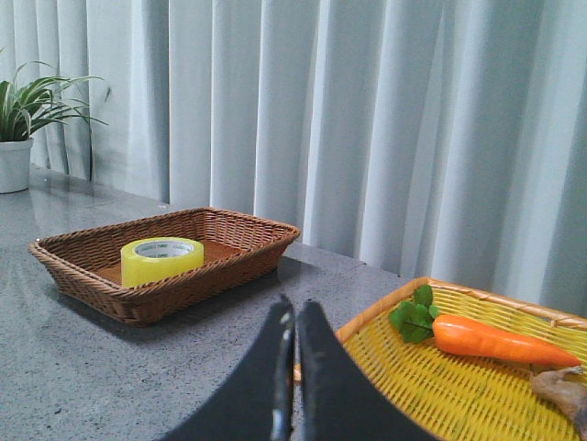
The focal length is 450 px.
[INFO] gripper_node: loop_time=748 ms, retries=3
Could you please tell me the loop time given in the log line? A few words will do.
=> 748 ms
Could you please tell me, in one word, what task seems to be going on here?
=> Sorting
Okay, the spot at pixel 391,279 versus the spot at pixel 183,200: which one's closer to the camera?
=> spot at pixel 391,279
Is the distance from the camera to the spot at pixel 501,342 greater than the distance to the spot at pixel 343,98? Answer yes or no.
=> No.
How far off is the potted plant @ 18,129 from the yellow basket @ 440,377 in cm? Number only.
=> 113.5
I need to know which is nearer the camera, the potted plant @ 18,129 or the yellow basket @ 440,377.
=> yellow basket
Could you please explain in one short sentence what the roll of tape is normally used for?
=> It is normally used for sealing boxes or sticking things together.
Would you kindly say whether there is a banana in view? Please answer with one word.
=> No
